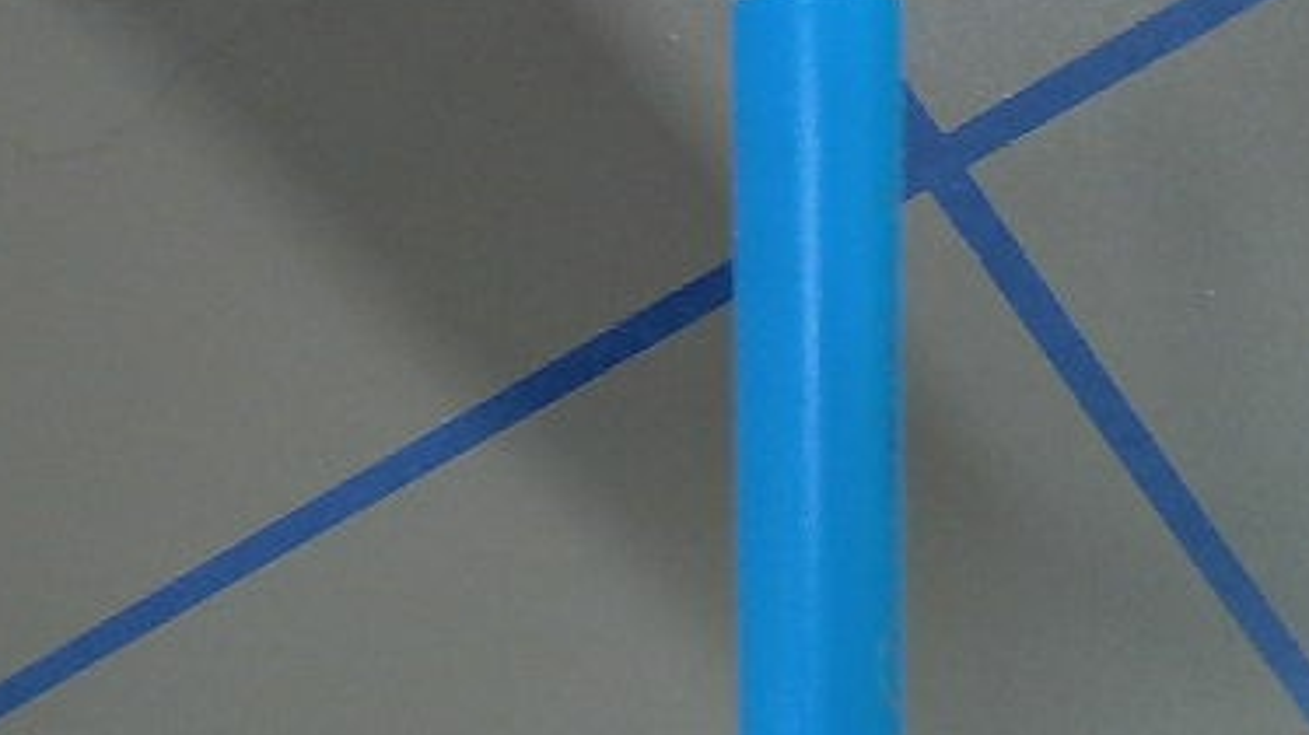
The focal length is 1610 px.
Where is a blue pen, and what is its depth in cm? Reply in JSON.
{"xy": [817, 1], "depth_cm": 13.1}
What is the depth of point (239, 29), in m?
0.36
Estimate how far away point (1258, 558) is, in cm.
42.7
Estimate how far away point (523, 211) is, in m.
0.38
